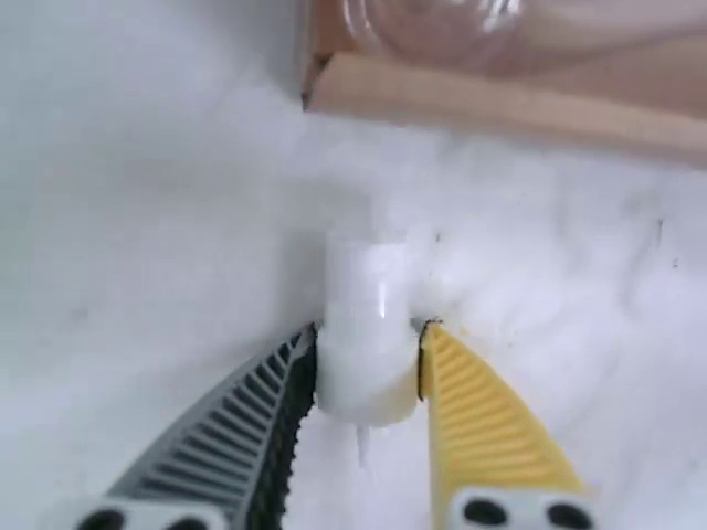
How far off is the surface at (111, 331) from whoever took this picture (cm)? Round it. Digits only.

13

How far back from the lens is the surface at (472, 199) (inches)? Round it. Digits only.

6

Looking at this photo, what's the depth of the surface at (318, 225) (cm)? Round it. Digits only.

14

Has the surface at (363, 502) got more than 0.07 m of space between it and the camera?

Yes

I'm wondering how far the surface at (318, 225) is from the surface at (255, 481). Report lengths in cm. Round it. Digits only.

7

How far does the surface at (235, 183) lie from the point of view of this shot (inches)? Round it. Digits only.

5

